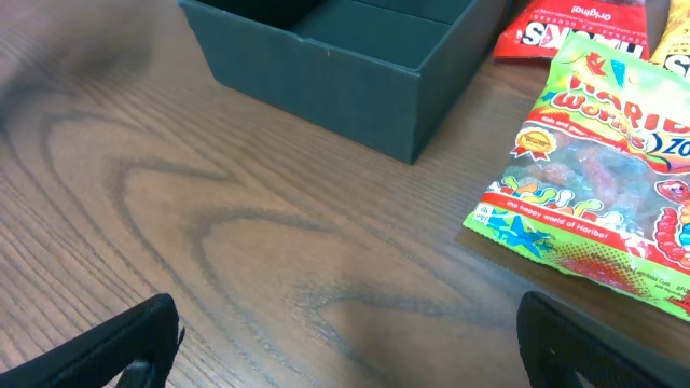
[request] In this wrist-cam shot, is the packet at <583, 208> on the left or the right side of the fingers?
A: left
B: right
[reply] B
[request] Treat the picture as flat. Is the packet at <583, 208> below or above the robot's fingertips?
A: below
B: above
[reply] B
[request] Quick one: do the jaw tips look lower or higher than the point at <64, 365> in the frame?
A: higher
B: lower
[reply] A
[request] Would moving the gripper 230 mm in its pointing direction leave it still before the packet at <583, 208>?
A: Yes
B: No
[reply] B
